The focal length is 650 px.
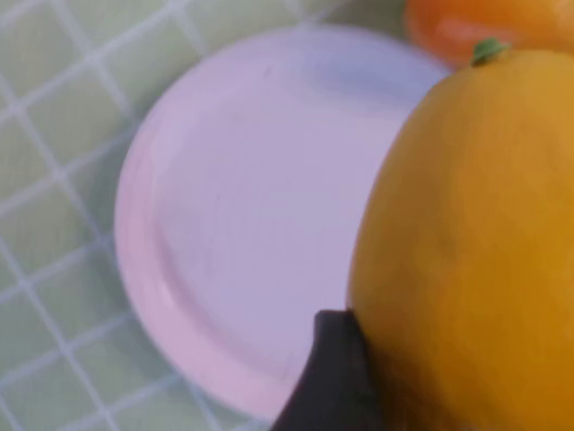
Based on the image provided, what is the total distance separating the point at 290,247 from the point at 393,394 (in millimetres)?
230

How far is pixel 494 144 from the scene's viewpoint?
0.315ft

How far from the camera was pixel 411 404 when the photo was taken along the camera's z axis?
98 millimetres

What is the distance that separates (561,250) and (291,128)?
223 millimetres

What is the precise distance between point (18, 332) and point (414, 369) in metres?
0.291

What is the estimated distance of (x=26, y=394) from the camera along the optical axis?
13.44 inches

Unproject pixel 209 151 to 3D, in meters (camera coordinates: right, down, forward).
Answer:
(-0.037, -0.031, 0.311)

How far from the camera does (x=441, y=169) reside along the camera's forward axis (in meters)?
0.100

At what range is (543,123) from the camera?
0.095 metres

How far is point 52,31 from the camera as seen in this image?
0.321m

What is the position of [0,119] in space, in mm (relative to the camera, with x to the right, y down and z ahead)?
(-143, -48, 329)

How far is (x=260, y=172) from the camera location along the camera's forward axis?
30.9 centimetres

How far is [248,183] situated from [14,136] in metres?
0.122

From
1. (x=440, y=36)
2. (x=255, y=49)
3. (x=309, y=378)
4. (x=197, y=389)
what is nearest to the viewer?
(x=309, y=378)

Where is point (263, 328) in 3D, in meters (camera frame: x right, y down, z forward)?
(-0.011, 0.055, 0.315)

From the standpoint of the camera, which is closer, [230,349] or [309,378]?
[309,378]

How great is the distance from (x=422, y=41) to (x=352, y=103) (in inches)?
1.82

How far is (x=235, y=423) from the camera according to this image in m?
0.325

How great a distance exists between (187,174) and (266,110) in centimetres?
4.9

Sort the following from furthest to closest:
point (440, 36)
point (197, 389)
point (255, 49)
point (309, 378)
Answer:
1. point (197, 389)
2. point (255, 49)
3. point (440, 36)
4. point (309, 378)

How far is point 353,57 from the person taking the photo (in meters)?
0.290

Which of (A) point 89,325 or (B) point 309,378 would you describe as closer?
(B) point 309,378

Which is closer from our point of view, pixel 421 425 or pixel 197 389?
pixel 421 425
